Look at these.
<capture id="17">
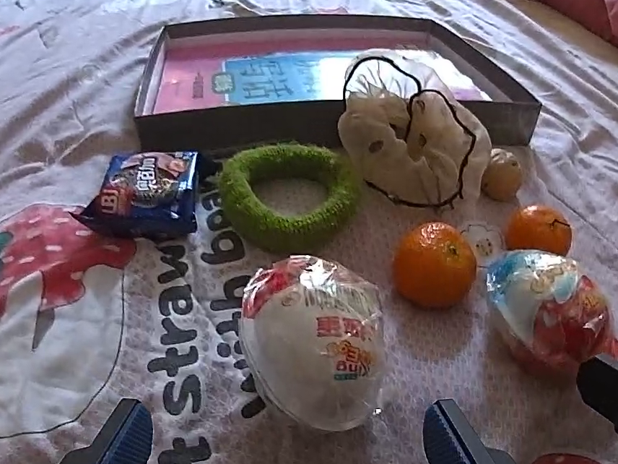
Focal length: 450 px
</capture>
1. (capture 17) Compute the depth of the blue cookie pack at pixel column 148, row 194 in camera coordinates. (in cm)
21.4 centimetres
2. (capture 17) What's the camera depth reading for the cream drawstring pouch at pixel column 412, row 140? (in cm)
25.6 centimetres
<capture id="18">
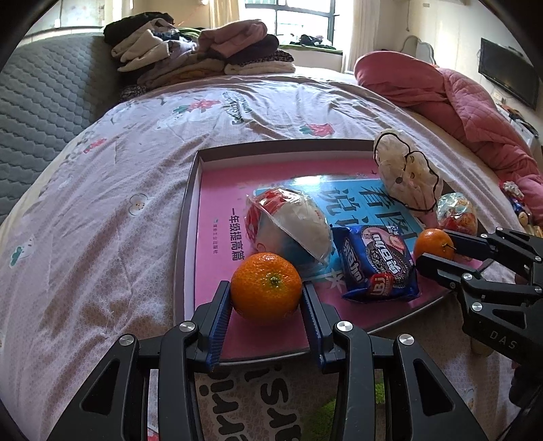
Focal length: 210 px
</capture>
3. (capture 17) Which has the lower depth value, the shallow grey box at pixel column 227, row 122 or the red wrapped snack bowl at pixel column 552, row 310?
The red wrapped snack bowl
